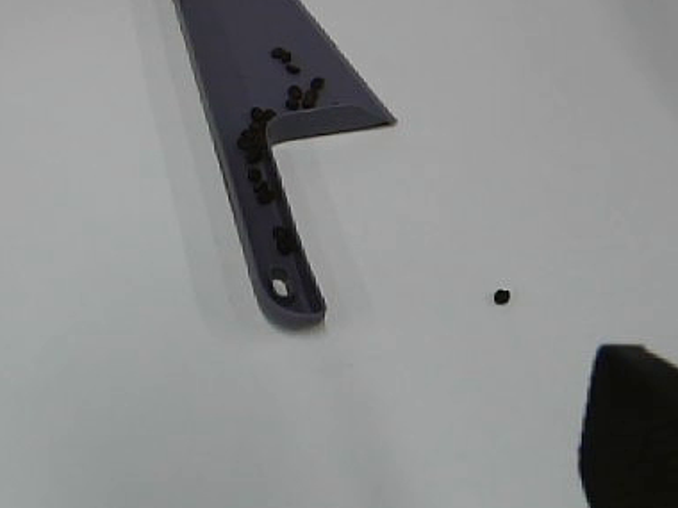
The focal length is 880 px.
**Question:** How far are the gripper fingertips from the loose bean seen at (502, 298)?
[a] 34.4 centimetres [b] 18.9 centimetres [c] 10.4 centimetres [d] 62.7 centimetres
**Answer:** [a] 34.4 centimetres

